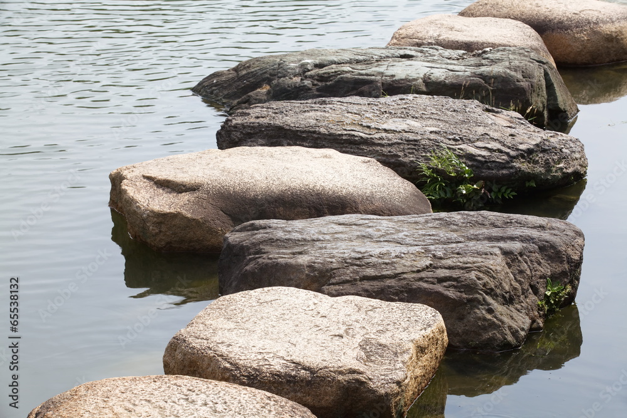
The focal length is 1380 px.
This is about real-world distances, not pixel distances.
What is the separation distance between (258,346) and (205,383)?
0.71 meters

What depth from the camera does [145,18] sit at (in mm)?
32031

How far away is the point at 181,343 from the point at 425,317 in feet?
5.06

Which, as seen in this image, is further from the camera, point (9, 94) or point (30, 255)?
point (9, 94)

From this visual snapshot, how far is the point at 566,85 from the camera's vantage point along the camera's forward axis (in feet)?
75.0

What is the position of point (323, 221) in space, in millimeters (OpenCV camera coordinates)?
(79, 102, 11266)

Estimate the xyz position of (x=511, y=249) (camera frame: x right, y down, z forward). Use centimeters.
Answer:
(142, 29, 993)

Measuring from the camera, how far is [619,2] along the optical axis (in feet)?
103

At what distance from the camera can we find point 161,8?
34000mm

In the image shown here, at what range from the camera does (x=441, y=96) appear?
17562 mm

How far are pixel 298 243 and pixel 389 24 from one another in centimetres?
2009

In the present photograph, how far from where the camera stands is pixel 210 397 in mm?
7059

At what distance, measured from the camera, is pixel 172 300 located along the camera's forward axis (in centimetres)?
1143

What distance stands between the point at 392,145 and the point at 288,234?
4.27m

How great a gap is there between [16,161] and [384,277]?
28.3 ft

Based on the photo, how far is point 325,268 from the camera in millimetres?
9859

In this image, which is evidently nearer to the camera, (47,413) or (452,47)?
(47,413)

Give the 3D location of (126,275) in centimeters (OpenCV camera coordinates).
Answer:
(-167, 59, 1237)

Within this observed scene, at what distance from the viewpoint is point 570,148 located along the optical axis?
14961 millimetres

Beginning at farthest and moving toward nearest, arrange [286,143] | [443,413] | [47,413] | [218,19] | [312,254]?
[218,19], [286,143], [312,254], [443,413], [47,413]

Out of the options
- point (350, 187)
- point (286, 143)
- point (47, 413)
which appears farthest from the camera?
point (286, 143)

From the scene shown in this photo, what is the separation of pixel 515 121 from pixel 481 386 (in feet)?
24.2

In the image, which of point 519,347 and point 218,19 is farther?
point 218,19
